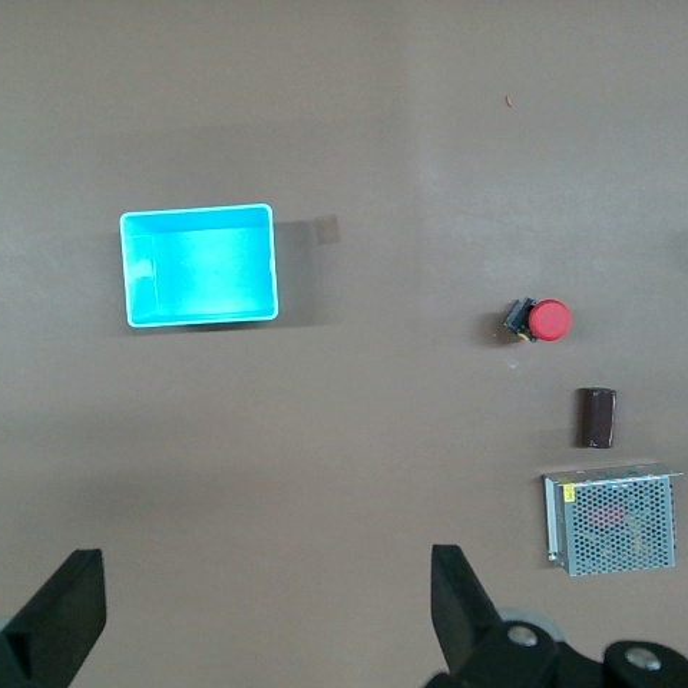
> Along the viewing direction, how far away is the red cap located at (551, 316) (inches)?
Estimated at 20.2 inches.
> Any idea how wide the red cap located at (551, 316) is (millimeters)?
39 millimeters or so.
